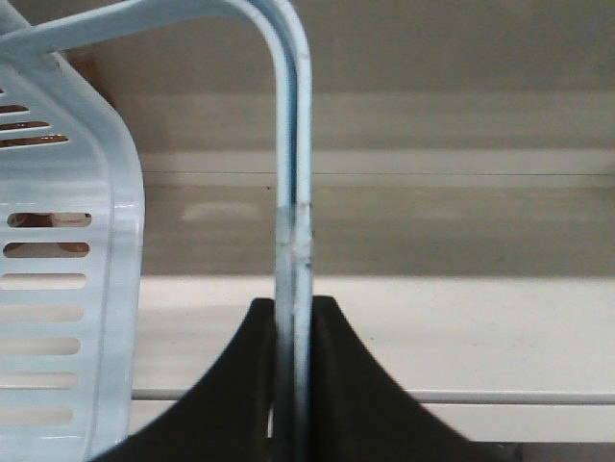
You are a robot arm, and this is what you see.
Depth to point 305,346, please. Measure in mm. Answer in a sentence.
Seen from the camera, point 305,346 lies at a depth of 98mm.

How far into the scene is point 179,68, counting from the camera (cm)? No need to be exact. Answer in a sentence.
From the lens, point 179,68 is about 49cm away.

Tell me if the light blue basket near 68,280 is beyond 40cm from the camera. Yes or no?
no

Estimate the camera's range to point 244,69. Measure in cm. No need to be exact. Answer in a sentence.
In this image, the depth of point 244,69 is roughly 49cm.

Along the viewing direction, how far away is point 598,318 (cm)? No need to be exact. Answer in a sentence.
Relative to the camera, point 598,318 sits at a depth of 40cm.

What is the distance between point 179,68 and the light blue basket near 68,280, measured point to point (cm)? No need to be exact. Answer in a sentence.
Measured in 3D, the distance from point 179,68 to the light blue basket near 68,280 is 32cm.

